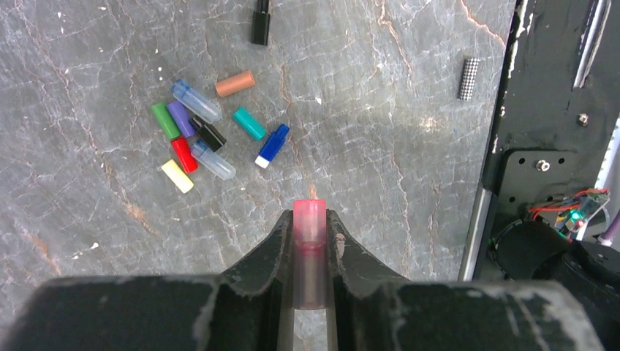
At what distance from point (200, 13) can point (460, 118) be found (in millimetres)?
237

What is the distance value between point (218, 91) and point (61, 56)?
123 millimetres

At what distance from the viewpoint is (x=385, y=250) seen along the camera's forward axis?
33.1 cm

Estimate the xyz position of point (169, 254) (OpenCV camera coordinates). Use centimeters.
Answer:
(-14.4, 7.8, 31.4)

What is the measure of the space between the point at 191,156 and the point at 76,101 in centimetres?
10.0

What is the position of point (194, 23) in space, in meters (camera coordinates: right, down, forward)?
(-0.094, -0.119, 0.244)

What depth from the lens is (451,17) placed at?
0.841 ft

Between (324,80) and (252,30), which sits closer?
(252,30)

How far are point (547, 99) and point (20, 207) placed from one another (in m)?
0.489

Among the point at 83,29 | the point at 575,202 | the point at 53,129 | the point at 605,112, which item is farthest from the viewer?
the point at 575,202

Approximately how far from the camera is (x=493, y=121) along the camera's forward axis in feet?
0.968

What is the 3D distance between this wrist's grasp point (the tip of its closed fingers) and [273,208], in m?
0.160

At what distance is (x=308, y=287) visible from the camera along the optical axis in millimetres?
117

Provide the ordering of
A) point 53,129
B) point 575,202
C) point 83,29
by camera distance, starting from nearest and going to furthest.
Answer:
point 83,29 → point 53,129 → point 575,202

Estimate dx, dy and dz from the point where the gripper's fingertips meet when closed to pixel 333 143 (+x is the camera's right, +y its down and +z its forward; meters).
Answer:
(0.018, -0.048, 0.137)

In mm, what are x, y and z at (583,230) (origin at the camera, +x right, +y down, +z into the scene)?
(288, 58, 336)

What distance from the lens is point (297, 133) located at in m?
0.281

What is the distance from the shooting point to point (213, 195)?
0.295m

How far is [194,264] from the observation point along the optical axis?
1.048 feet

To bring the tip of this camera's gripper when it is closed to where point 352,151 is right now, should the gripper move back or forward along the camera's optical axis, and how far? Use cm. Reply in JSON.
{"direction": "forward", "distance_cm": 14.1}

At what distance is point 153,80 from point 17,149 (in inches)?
5.33

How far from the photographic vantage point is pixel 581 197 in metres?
0.317

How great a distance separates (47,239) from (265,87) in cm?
25.4

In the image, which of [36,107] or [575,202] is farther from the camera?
[575,202]

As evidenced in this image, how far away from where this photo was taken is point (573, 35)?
0.267m

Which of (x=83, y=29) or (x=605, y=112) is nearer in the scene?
(x=83, y=29)

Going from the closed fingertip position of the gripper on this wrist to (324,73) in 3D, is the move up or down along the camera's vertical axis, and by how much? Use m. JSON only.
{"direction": "up", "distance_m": 0.105}
